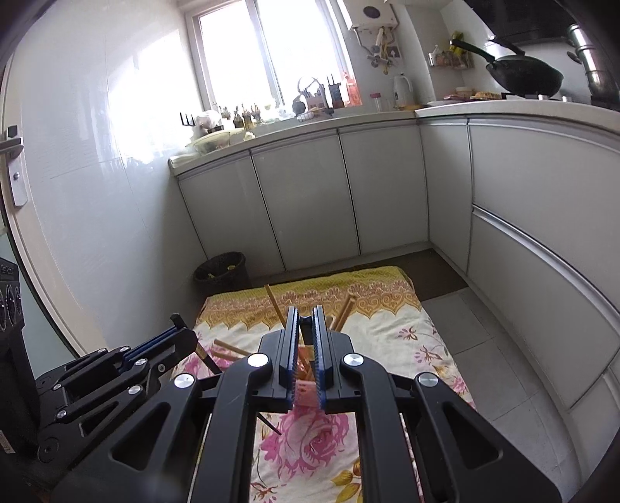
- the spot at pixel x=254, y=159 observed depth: 100 cm.
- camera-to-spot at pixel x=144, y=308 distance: 68 cm.
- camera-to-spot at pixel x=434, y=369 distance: 36 cm.
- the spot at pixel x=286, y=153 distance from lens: 100 cm.
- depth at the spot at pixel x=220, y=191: 107 cm.
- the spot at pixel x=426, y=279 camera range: 106 cm.
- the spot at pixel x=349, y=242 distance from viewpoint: 121 cm.
